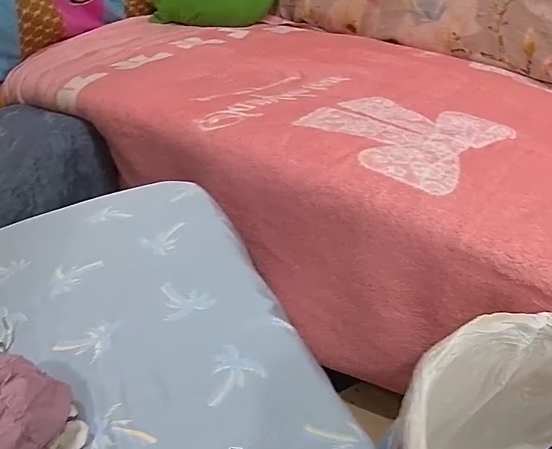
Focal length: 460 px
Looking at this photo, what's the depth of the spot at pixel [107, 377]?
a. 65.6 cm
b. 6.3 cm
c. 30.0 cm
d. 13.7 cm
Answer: c
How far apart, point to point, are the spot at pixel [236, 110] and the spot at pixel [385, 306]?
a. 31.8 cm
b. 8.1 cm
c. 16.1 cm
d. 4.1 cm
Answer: a
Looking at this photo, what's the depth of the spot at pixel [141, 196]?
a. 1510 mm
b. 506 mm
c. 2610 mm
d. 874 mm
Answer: b
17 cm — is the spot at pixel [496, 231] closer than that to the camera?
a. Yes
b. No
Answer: b
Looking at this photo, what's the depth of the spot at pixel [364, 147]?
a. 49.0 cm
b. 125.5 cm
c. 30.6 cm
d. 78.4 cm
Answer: a
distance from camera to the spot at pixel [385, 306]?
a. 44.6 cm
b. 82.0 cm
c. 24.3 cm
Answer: a
